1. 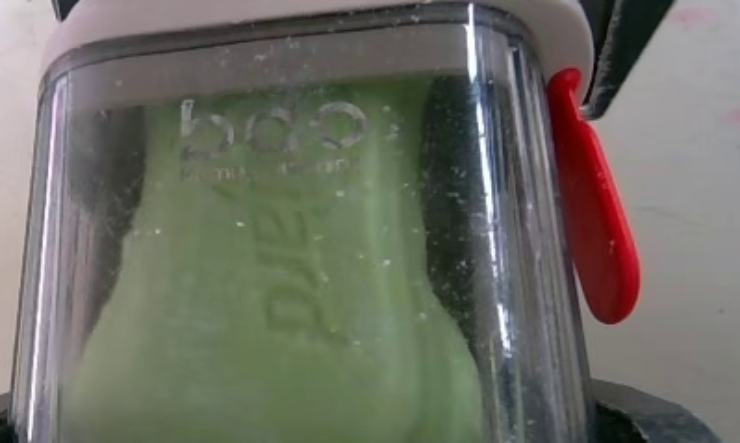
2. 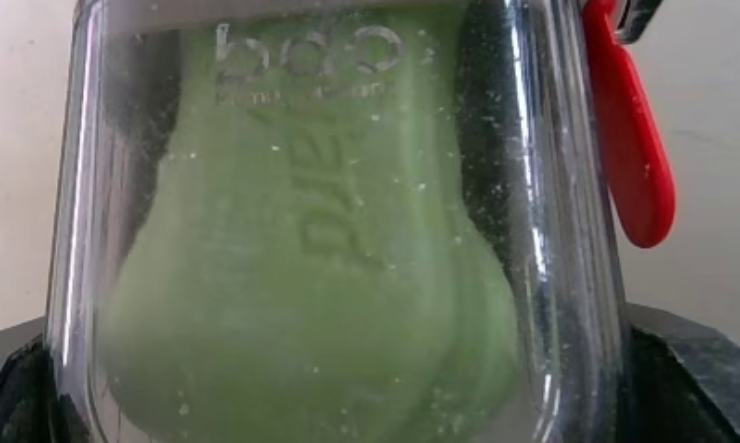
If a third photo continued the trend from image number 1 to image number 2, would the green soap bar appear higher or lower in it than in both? Higher
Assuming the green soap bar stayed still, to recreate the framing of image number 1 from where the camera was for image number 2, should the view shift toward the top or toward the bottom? Toward the top
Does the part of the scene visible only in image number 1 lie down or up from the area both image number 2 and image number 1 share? Up
